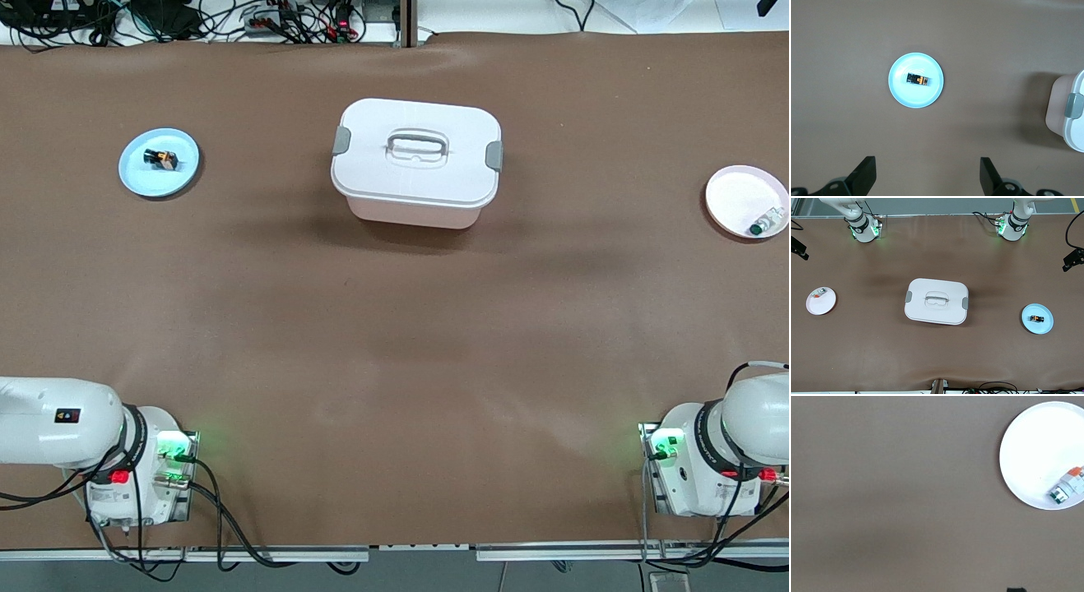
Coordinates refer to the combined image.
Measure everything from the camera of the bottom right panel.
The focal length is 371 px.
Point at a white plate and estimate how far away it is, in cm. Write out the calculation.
Location: (1038, 452)
Edges: (1054, 401), (1054, 510)
Apparent span = 510 - 401 = 109 px
Real span ~ 18.6 cm
Distance from the camera = focal length * real span / apparent span = 371 * 18.6 / 109 = 63.3 cm
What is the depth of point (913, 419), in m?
0.639
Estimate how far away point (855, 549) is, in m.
0.663
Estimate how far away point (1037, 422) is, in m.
0.634
